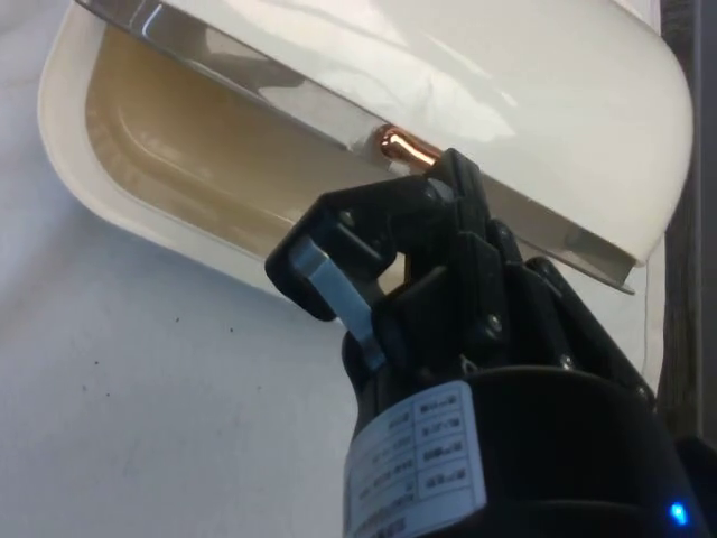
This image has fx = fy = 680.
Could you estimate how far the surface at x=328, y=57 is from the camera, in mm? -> 277
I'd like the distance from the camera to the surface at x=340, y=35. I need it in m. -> 0.276
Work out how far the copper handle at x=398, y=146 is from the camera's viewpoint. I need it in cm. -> 29.1
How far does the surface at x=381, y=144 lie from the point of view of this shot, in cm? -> 29.0
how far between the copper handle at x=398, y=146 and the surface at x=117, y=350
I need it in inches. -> 14.4
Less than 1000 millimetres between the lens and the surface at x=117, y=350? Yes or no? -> yes
